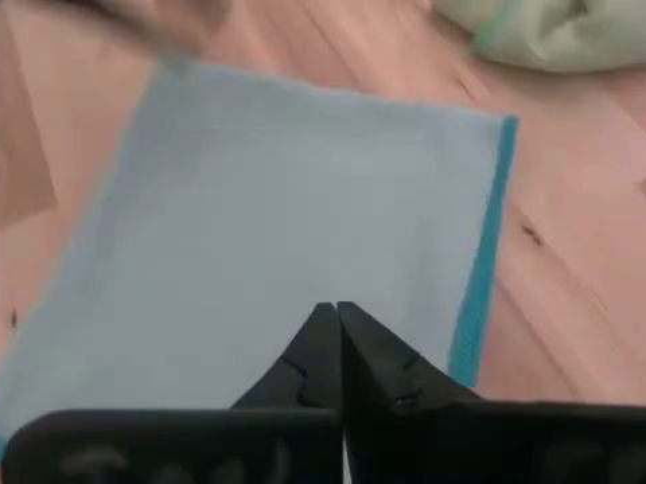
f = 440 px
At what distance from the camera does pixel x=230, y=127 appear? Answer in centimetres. Approximately 21.9 cm
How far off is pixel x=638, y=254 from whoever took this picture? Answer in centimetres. Approximately 18.7 cm
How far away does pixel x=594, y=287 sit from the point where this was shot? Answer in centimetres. Approximately 18.2 cm
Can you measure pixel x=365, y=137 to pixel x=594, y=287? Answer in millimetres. Approximately 115 mm
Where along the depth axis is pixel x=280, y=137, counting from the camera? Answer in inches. Approximately 8.5 in
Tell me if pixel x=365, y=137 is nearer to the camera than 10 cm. No
